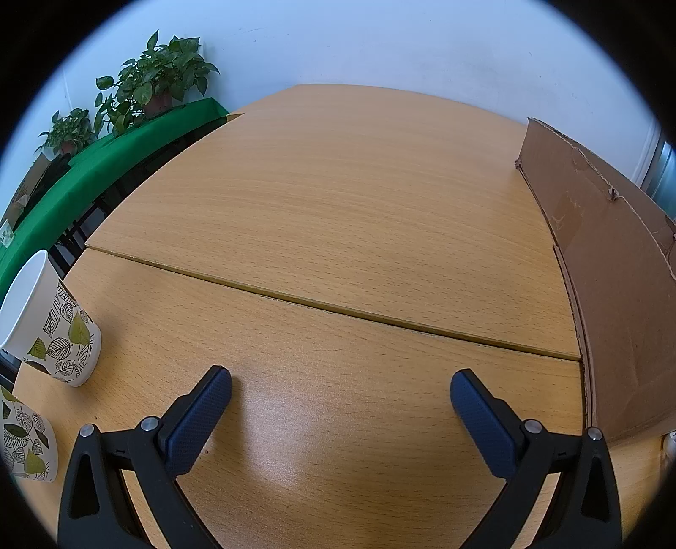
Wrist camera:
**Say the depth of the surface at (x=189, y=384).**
About 0.107 metres

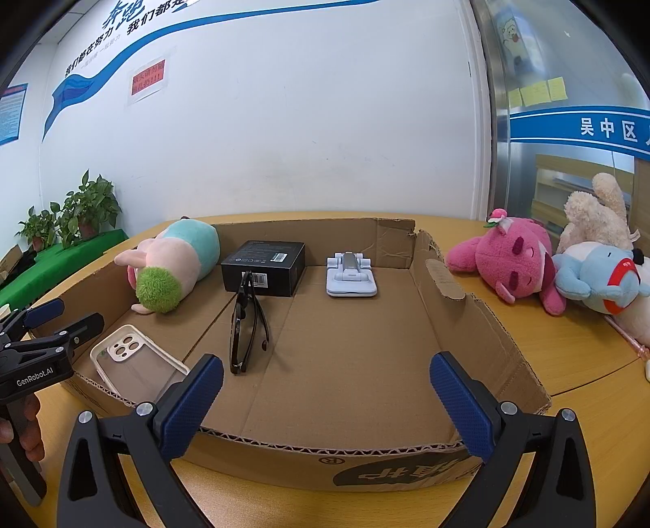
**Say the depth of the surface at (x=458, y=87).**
About 0.659 metres

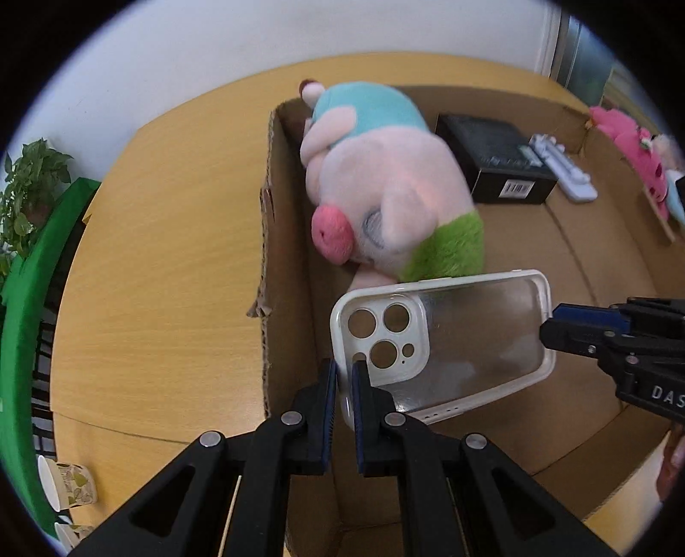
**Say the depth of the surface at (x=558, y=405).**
About 0.131 metres

